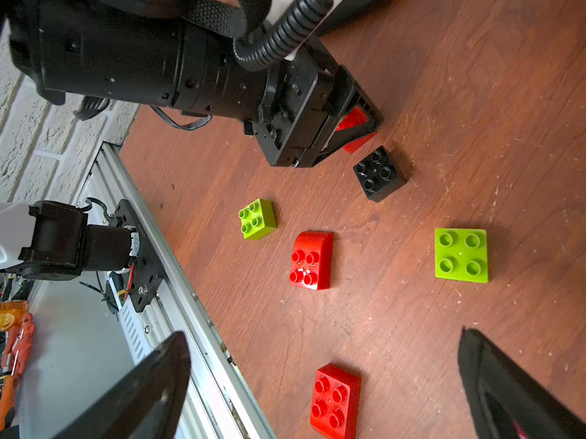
Q1. Looking at the image, does the lime brick sit to the right of the end effector? Answer in JSON.
A1. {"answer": true}

Q2. Is the gripper going to be short of the lime brick even after moving 0.04 meters in the direction it points? Answer in JSON.
A2. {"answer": true}

